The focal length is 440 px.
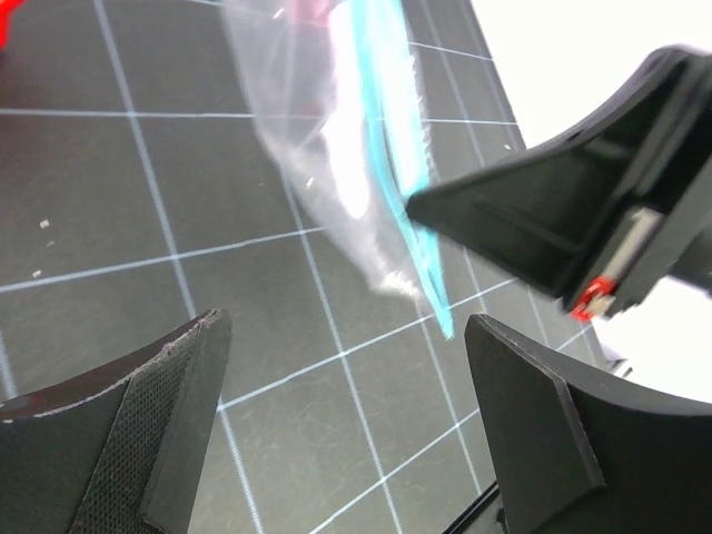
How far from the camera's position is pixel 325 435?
337mm

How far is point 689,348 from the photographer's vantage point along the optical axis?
0.61 meters

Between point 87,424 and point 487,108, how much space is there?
0.66 meters

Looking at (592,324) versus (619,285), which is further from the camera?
(592,324)

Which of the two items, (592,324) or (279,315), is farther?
(592,324)

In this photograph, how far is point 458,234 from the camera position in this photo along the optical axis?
20.4cm

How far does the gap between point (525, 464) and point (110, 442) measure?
0.09 metres

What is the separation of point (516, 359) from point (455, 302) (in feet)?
1.23

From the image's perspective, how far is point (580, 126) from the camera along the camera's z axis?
0.566 feet

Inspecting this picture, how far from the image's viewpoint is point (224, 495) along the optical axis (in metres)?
0.28

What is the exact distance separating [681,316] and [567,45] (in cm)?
42.4

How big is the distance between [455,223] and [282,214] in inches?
7.71

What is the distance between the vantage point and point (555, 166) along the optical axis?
0.572ft

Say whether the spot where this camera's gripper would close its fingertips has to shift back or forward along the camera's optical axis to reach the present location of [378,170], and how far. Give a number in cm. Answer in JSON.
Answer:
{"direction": "forward", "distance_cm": 5.9}

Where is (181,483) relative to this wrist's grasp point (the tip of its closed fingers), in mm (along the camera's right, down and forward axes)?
(-40, 35, -42)

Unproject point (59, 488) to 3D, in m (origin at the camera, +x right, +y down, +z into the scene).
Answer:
(-0.044, 0.032, 0.064)

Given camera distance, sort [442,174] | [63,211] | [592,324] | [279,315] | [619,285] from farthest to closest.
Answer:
[592,324] → [442,174] → [279,315] → [63,211] → [619,285]

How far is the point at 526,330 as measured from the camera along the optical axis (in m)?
0.54

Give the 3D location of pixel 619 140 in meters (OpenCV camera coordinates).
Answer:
(0.096, -0.047, 0.159)

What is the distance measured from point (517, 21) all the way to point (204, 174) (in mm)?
598

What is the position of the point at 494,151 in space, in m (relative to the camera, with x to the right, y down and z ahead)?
(0.191, -0.163, 0.605)

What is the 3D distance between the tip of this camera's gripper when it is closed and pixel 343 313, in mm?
229

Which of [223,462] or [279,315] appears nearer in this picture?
[223,462]

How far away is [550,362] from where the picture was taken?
97 mm

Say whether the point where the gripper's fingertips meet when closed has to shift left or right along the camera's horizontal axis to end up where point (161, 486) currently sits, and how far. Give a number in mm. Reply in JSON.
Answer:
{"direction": "left", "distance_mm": 40}

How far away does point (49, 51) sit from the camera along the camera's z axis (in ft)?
0.94

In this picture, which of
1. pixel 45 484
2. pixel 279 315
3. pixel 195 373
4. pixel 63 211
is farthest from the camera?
pixel 279 315
